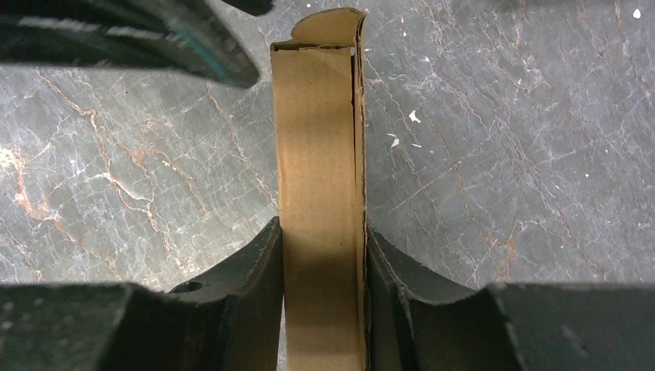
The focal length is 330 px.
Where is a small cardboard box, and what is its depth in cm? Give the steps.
Position in the image: (314, 59)
Endpoints: (278, 189), (364, 189)
Size in pixels = 364 − 278 = 86 px
Real size ≈ 3.3 cm
Distance = focal length × real size / size in pixels = 330 × 3.3 / 86 = 12.7 cm
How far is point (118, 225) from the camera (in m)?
0.25
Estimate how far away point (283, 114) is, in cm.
12.6
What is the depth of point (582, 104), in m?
0.27
